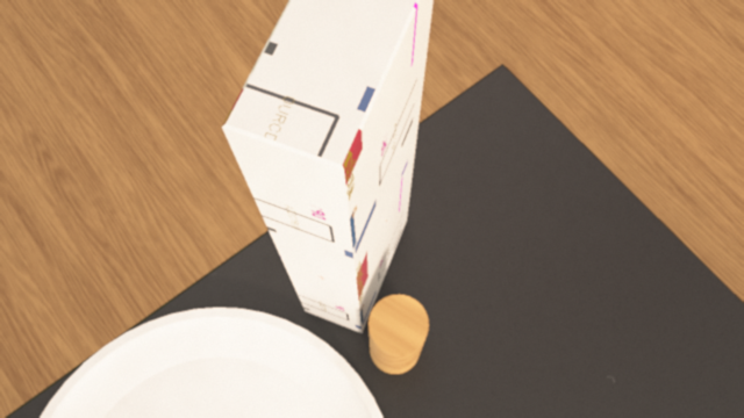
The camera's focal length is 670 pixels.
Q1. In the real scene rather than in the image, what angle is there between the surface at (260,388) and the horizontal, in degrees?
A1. 0°

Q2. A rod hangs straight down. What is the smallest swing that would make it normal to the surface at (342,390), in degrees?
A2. 27°

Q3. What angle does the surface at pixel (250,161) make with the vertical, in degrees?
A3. 0°

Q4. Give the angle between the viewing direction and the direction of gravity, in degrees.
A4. 21°

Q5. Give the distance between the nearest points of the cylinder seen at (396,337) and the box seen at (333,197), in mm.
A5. 6 mm

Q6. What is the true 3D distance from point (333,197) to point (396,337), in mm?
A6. 119 mm

